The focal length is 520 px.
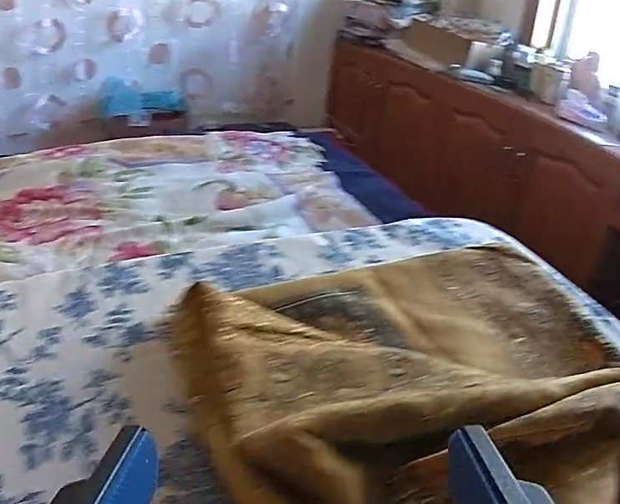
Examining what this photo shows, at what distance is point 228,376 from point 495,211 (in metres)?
1.476

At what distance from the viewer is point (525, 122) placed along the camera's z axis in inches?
56.53

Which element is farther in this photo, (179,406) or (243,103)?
(243,103)

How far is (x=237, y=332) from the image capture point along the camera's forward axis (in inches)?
11.59

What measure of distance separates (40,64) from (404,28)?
53.70 inches

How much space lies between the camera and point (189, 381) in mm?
289

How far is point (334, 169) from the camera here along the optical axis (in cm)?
134.2

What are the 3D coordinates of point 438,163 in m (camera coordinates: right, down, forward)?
(0.449, -0.315, 1.776)

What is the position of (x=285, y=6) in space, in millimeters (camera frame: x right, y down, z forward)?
(-94, -1005, 1950)

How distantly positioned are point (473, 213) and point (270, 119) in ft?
3.224

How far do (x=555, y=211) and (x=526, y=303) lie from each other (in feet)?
3.719

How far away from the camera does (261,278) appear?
0.392 meters

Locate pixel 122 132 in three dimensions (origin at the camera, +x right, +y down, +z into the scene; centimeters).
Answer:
(-66.4, -44.1, 175.0)

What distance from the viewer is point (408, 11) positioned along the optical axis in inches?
74.06

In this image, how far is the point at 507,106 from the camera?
1.480 meters

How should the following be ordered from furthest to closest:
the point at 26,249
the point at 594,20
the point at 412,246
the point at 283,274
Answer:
the point at 594,20 → the point at 26,249 → the point at 412,246 → the point at 283,274

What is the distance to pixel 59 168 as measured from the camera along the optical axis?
1.138 meters

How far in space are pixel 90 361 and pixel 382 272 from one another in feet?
0.754

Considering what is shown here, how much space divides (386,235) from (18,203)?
86.6 cm

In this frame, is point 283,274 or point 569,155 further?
point 569,155

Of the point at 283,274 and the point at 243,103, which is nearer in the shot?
the point at 283,274

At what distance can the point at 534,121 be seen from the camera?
1405 millimetres

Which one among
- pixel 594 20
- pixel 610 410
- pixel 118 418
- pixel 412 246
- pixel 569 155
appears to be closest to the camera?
pixel 610 410
